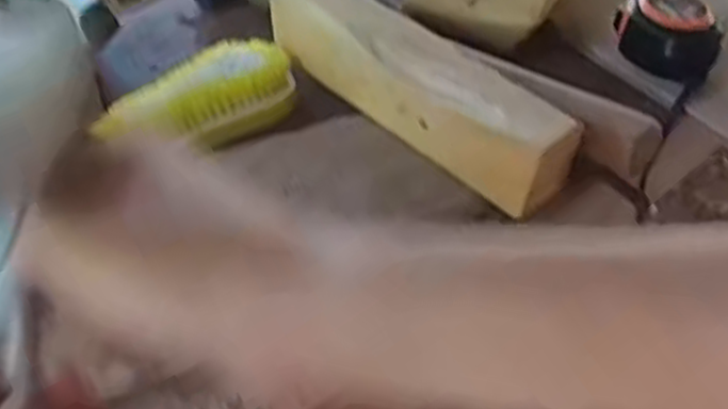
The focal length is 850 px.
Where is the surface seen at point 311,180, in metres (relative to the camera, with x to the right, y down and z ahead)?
(-0.029, -0.014, 0.481)

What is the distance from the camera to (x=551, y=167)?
439 millimetres

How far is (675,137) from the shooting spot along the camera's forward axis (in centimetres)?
56.4

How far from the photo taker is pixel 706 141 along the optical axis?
0.55 m

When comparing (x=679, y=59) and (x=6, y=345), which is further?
(x=679, y=59)

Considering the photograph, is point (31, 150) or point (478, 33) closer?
point (31, 150)

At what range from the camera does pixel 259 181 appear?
0.48 metres

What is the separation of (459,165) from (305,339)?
0.23m

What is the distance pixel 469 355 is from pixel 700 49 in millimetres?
354

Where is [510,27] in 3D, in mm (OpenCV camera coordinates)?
(99, -120, 566)

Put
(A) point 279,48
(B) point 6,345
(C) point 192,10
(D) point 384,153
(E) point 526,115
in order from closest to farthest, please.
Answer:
1. (B) point 6,345
2. (E) point 526,115
3. (D) point 384,153
4. (A) point 279,48
5. (C) point 192,10

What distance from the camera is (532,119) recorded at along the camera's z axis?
0.43 meters

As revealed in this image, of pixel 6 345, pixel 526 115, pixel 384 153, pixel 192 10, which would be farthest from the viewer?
pixel 192 10

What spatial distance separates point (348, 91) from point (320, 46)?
0.105 feet

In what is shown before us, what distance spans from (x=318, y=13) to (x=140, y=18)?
176mm

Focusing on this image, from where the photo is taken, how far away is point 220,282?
0.791ft

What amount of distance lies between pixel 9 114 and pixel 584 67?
1.416 feet

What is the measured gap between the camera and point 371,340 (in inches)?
10.34

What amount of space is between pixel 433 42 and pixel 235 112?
13.3 centimetres

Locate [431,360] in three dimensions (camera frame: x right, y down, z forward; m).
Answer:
(0.021, 0.049, 0.268)

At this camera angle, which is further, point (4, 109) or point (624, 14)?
point (624, 14)

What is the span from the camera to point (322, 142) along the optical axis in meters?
0.51

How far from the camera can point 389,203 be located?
0.47m
